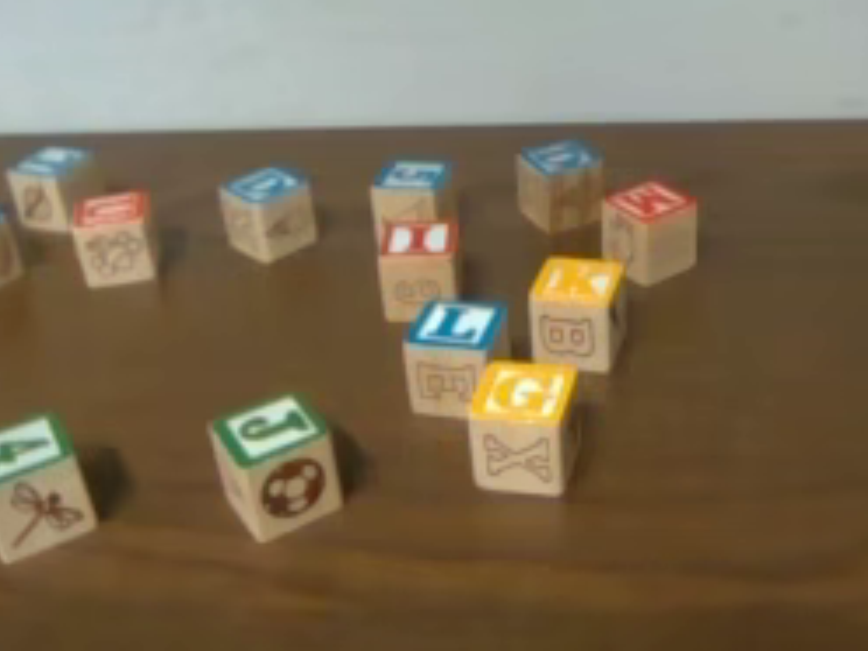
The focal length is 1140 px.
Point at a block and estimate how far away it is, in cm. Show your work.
Pixel: (274, 439)
Endpoints: (258, 408), (299, 524)
Span in the image = √((299 − 258)² + (524 − 408)²) = 123 px
Actual span ≈ 3.8 cm
Depth = focal length × actual span ÷ span in the image = 1140 × 3.8 ÷ 123 = 35.2 cm
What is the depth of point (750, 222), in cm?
51.4
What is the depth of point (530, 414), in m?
0.353
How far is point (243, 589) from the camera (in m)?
0.335
